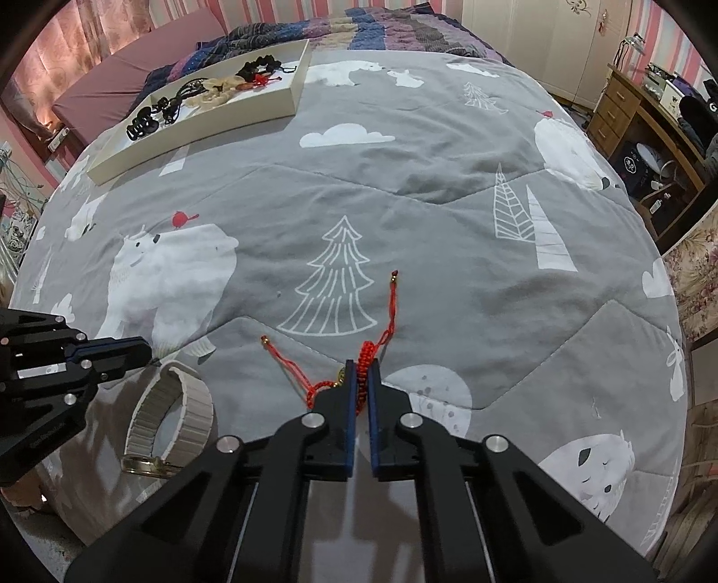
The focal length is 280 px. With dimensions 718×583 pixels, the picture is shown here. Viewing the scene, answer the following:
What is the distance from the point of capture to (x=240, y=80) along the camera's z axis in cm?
27.2

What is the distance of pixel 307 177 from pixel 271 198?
0.104 feet

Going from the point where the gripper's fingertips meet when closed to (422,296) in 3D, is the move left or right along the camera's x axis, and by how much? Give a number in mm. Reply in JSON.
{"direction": "right", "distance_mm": 33}

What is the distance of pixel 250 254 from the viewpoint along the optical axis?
16.9 cm

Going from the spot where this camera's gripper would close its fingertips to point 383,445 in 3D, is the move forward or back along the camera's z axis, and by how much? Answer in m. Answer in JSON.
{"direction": "back", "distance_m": 0.057}

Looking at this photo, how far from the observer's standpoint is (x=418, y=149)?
201 mm

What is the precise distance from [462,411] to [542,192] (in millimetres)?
183

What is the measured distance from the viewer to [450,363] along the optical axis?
0.446 feet

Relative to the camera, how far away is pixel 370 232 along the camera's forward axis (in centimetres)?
17.0

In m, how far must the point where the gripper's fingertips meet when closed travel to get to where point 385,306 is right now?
0.039

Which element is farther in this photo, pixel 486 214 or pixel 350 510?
pixel 486 214

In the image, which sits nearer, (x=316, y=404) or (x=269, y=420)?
(x=316, y=404)

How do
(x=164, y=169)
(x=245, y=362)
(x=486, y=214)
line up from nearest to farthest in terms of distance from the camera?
(x=245, y=362)
(x=486, y=214)
(x=164, y=169)

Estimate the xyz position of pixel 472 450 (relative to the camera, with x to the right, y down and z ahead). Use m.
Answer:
(0.035, 0.048, 0.070)

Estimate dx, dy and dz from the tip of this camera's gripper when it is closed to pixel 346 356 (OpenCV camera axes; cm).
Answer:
(-0.8, -0.4, 1.2)

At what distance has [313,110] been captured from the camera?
0.785 ft

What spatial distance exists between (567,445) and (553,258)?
12.3 cm

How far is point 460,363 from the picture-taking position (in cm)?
13.5

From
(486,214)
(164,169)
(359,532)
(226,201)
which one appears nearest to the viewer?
(359,532)

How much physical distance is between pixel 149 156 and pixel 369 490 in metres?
0.401

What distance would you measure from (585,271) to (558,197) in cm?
7.1

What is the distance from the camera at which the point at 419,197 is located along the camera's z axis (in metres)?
0.180

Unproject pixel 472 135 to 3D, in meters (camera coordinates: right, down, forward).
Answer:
(0.102, -0.145, 0.207)

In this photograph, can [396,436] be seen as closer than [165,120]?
Yes

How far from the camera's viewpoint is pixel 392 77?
0.261 metres

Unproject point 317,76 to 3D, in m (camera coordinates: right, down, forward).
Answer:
(-0.057, -0.289, 0.279)

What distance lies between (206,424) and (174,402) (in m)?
0.039
